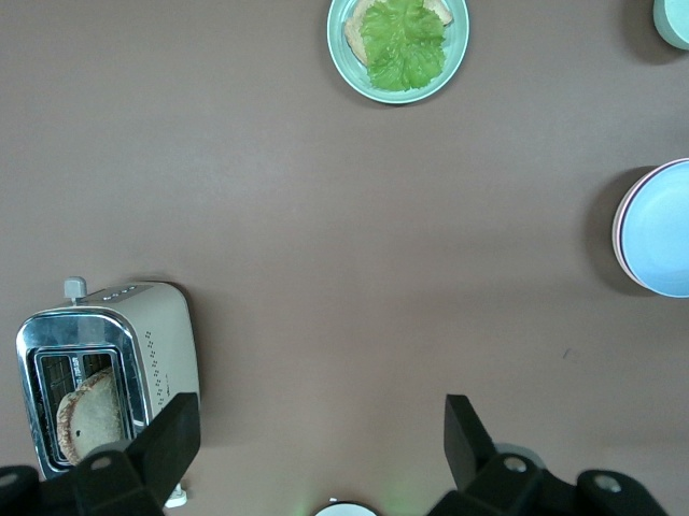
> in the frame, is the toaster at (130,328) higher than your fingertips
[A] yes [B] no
A
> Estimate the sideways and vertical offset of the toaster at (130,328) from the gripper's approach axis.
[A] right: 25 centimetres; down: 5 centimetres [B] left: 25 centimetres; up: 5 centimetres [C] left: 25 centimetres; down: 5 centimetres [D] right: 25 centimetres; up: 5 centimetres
C
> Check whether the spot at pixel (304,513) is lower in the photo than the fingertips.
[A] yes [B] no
A
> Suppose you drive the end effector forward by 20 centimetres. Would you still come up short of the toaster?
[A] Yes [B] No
A
